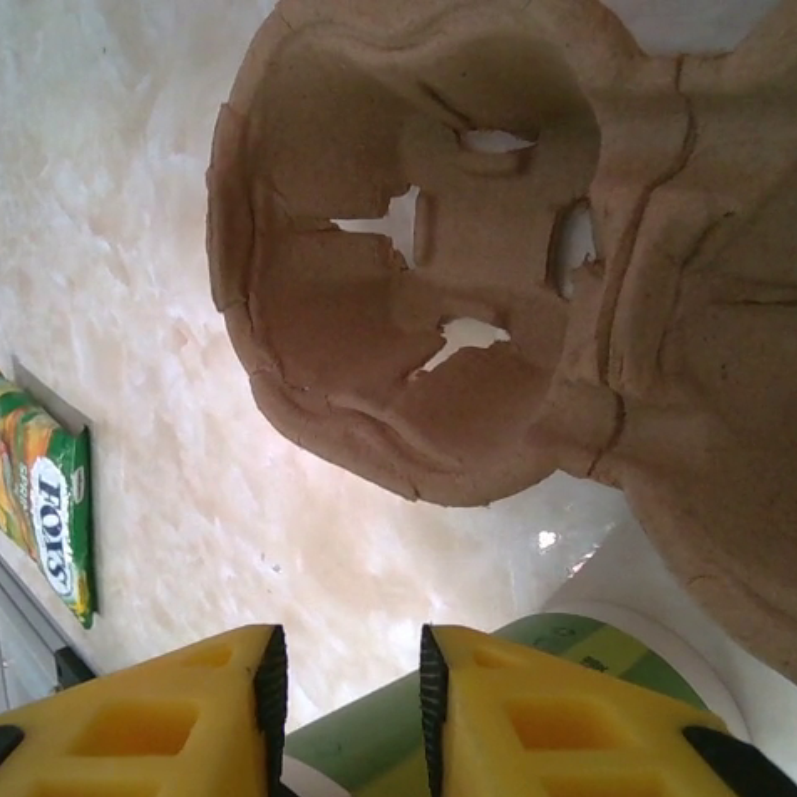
1. Would the brown pulp cup carrier @ (452, 285) take up less of the picture if it were relocated to the green packet @ (42, 486)'s position?
yes
2. Rotate the picture so its right edge becomes the top. Is the brown pulp cup carrier @ (452, 285) now below or above the green packet @ (42, 486)?
above
3. Which of the brown pulp cup carrier @ (452, 285) or the green packet @ (42, 486) would a ball rolled straight from the camera at constant speed take longer to hit, if aimed at each in turn?
the green packet
4. If the picture were rotated 90 degrees clockwise, would the green packet @ (42, 486) appear below or above the brown pulp cup carrier @ (452, 285)?
above
